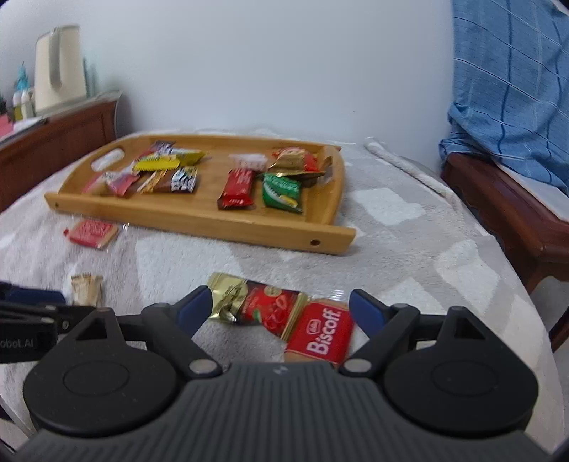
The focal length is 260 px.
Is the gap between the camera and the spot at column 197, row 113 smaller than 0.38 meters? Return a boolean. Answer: False
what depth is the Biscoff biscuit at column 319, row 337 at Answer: 0.151 meters.
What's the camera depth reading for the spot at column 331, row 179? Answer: 0.279 meters.
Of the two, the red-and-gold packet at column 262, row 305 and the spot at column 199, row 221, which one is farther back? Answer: The spot at column 199, row 221.
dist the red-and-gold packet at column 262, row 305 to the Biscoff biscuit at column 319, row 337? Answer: 0.043 meters.
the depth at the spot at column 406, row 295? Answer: 0.195 meters.
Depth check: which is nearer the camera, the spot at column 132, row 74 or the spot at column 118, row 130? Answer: The spot at column 132, row 74.
